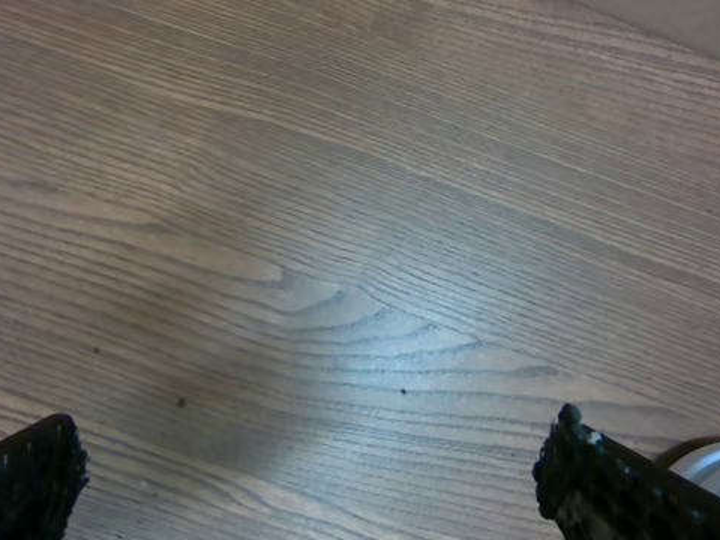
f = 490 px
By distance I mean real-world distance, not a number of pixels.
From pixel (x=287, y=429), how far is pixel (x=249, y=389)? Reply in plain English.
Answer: About 3.3 cm.
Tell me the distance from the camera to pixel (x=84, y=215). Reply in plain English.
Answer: I'd estimate 28.6 cm.
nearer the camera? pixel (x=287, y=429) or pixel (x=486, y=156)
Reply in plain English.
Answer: Pixel (x=287, y=429) is the nearer one.
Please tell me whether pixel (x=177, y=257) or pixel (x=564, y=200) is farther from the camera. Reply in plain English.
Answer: It's pixel (x=564, y=200).
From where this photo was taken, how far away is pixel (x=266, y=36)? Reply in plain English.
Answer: It's 32.3 cm away.
